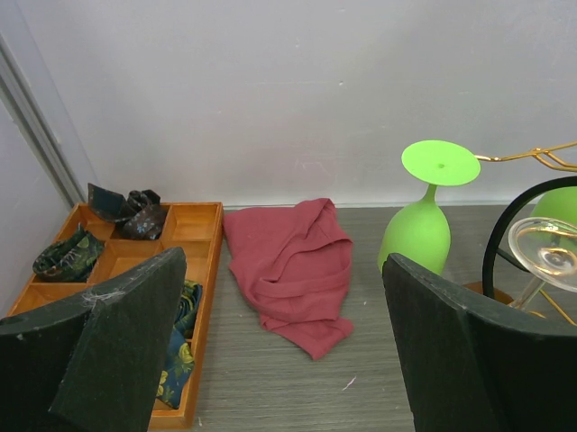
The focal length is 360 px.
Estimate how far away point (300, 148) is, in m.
0.618
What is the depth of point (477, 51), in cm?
51.2
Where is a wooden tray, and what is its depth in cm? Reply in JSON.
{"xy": [193, 227], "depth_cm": 63.5}
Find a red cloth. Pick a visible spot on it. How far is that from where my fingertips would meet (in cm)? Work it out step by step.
Where the fingertips would meet: pixel (283, 257), depth ~ 14.9 cm
Red cloth: pixel (291, 251), depth ~ 56.2 cm
Forward = object depth - fingertip depth = 56.2 - 14.9 = 41.3 cm
Right of the fingertips ~ 0.7 cm
Down from the fingertips ~ 3.7 cm
Straight-line distance = sqrt(forward**2 + right**2 + down**2) = sqrt(41.3**2 + 0.7**2 + 3.7**2) = 41.5 cm
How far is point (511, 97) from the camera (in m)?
0.561
